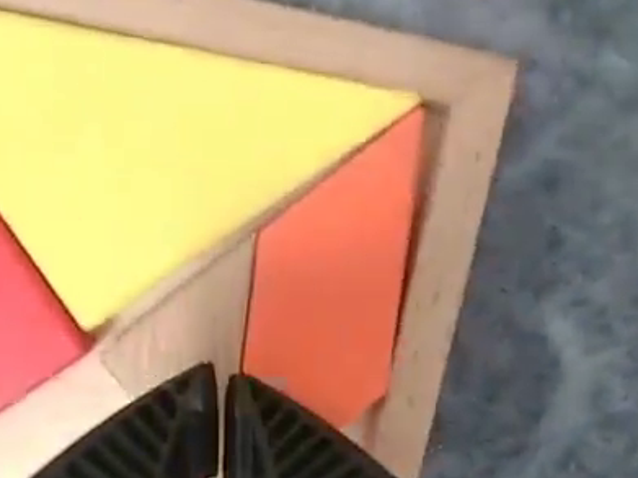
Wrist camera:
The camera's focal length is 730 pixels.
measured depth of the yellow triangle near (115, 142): 4.7 inches
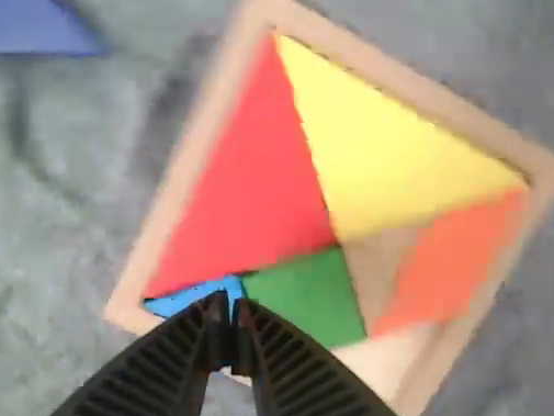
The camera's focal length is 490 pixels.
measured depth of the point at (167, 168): 6.7 inches
